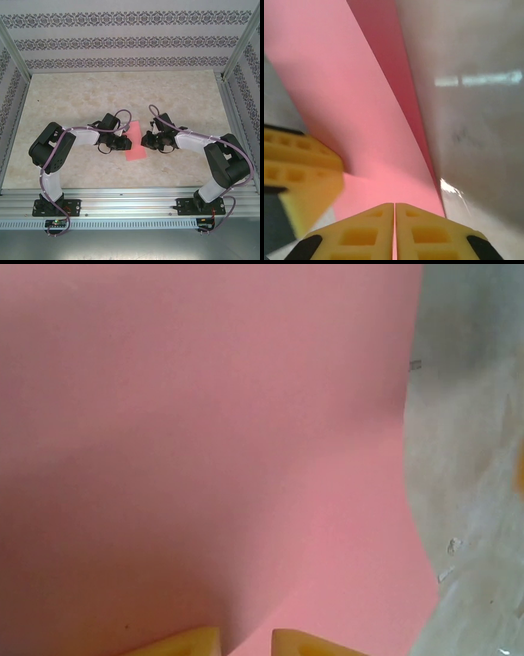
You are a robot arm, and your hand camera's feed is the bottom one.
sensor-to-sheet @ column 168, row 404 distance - 7.9 cm.
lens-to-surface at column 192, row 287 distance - 8.0 cm.
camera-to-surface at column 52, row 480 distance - 6.8 cm.
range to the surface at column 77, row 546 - 7.2 cm.
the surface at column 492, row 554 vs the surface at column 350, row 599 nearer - The surface at column 350, row 599.
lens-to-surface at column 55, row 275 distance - 6.5 cm.
